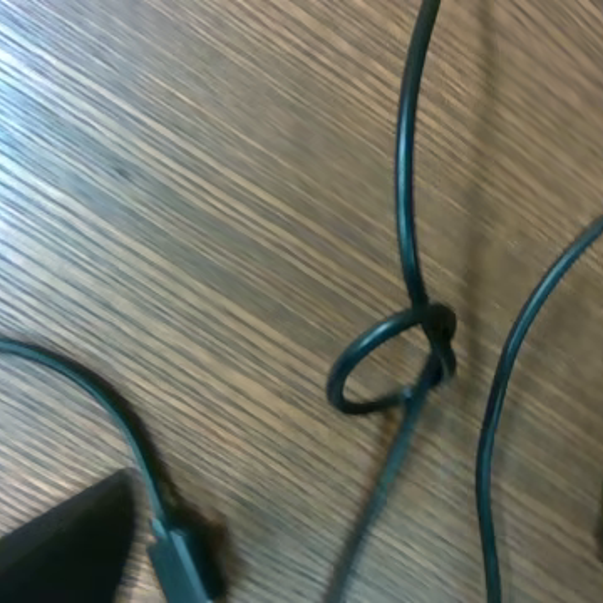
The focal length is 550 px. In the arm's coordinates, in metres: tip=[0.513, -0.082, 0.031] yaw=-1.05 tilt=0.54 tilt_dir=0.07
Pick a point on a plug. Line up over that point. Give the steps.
Plug: pixel (186, 561)
Spot straight below the gripper: (339, 447)
Error right in the image ≈ -0.035 m
Error up in the image ≈ -0.023 m
Image right, in the arm's axes = (cos(yaw), sin(yaw)) = (cos(-1.05), sin(-1.05)) = (0.498, -0.867)
Image up, in the arm's axes = (-sin(yaw), cos(yaw)) = (0.867, 0.498)
Move = error right · image right + error up · image up = -0.035 · (0.498, -0.867) + (-0.023) · (0.867, 0.498) = (-0.037, 0.019) m
Target = tip + move = (0.513, -0.082) + (-0.037, 0.019) = (0.476, -0.063) m
Distance to move = √((-0.037)² + 0.019²) = 0.042 m
Lined up already (within 0.02 m)? 0.042 ≥ 0.02, so no
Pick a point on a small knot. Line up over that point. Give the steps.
Small knot: pixel (434, 349)
Spot straight below the gripper: (339, 447)
Error right in the image ≈ 0.020 m
Error up in the image ≈ 0.025 m
Image right, in the arm's axes = (cos(yaw), sin(yaw)) = (cos(-1.05), sin(-1.05)) = (0.498, -0.867)
Image up, in the arm's axes = (-sin(yaw), cos(yaw)) = (0.867, 0.498)
Move = error right · image right + error up · image up = 0.020 · (0.498, -0.867) + 0.025 · (0.867, 0.498) = (0.032, -0.005) m
Target = tip + move = (0.513, -0.082) + (0.032, -0.005) = (0.545, -0.087) m
Distance to move = √(0.032² + (-0.005)²) = 0.032 m
Lined up already (within 0.02 m)? 0.032 ≥ 0.02, so no
